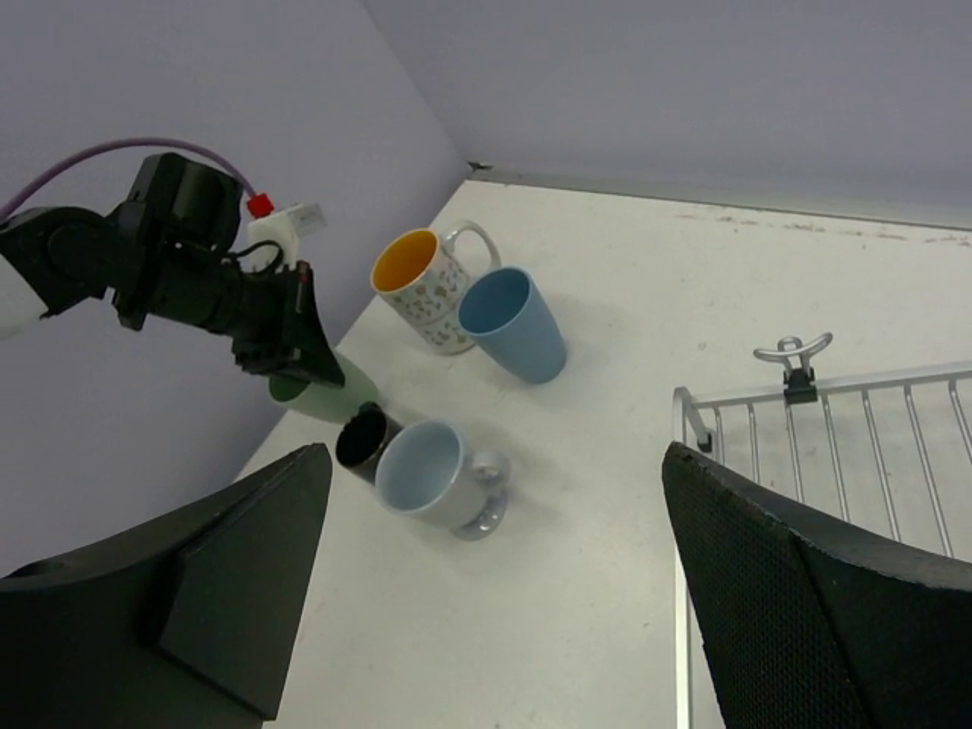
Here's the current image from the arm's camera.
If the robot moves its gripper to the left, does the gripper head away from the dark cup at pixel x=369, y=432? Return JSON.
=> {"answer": false}
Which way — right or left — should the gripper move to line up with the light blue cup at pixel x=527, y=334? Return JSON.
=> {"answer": "right"}
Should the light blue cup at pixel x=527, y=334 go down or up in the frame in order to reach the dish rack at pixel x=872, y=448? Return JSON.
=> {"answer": "down"}
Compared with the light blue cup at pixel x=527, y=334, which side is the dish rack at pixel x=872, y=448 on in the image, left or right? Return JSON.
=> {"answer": "right"}
